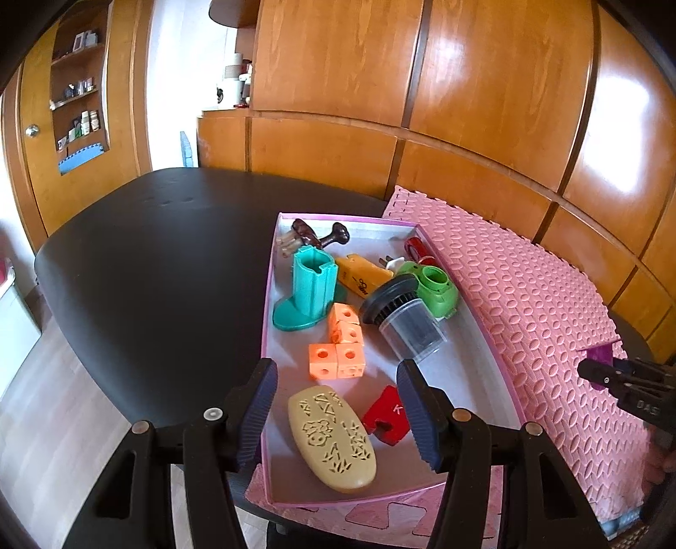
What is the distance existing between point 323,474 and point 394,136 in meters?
0.572

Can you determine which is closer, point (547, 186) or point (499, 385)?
point (499, 385)

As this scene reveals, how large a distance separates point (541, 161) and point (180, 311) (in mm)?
687

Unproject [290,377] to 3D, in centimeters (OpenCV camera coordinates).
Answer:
(-3.4, 6.1, 18.4)

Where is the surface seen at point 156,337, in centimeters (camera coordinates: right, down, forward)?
(-19.0, 4.5, 22.3)

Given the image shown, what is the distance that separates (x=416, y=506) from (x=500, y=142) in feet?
1.953

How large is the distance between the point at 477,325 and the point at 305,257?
16.9cm

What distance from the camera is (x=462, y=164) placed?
0.452 meters

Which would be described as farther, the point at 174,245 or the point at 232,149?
the point at 232,149

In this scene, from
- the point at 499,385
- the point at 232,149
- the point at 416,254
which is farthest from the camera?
the point at 232,149

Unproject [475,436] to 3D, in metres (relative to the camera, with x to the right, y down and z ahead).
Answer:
(0.043, 0.043, 0.063)

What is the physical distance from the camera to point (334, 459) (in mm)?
122

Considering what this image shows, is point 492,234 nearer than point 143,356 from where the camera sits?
No

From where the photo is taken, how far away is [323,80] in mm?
422

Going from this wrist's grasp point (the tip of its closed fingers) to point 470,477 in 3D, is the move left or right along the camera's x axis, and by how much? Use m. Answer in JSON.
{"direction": "right", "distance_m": 0.034}

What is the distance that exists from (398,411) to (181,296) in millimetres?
262

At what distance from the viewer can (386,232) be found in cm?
33.2

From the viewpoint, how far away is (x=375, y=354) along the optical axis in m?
0.209

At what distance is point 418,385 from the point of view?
0.094 meters

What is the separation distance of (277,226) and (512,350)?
0.990ft

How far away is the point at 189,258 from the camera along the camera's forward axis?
12.68 inches

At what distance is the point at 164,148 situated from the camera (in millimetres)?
1207

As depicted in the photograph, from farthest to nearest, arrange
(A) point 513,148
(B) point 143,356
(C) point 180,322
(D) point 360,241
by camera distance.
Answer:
(A) point 513,148
(D) point 360,241
(C) point 180,322
(B) point 143,356

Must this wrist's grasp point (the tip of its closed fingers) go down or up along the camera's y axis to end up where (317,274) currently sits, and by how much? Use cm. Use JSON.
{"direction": "up", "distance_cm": 5.0}

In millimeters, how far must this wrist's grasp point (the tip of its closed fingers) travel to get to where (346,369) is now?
54

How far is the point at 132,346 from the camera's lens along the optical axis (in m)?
0.211

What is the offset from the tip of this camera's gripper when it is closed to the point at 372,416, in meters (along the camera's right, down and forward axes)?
(0.024, 0.045, 0.027)
